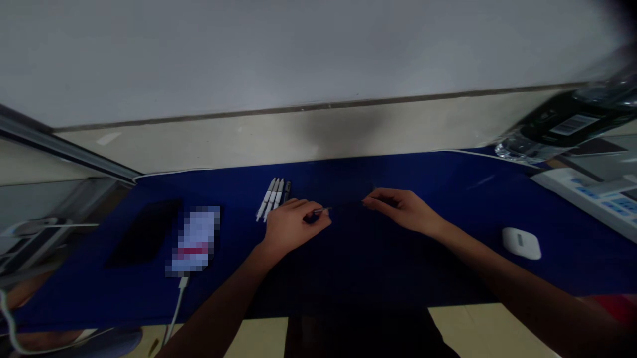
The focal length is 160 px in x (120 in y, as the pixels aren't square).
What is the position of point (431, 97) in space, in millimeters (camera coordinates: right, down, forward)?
(206, -204, 302)

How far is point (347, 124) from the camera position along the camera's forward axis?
1.118 feet

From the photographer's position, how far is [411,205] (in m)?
0.240

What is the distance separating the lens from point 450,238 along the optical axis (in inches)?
9.00

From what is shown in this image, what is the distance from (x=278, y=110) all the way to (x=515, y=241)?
20.85 inches

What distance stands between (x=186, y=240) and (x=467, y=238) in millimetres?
529

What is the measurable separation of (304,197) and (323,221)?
0.396ft

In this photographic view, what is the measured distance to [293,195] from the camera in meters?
0.370

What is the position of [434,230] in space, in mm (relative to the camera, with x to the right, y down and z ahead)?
(161, 104, 231)

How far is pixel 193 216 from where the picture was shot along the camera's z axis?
1.135 ft

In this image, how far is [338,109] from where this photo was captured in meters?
0.313

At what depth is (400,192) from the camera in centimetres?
25.7

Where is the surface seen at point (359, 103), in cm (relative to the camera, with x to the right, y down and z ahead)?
(6.8, -19.0, 30.6)

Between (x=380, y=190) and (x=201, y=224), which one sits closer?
(x=380, y=190)

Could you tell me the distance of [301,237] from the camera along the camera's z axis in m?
0.242

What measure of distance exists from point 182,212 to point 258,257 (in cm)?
24.5

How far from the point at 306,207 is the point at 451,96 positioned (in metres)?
0.395

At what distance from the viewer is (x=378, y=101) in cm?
30.3

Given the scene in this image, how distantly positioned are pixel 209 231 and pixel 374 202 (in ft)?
1.237
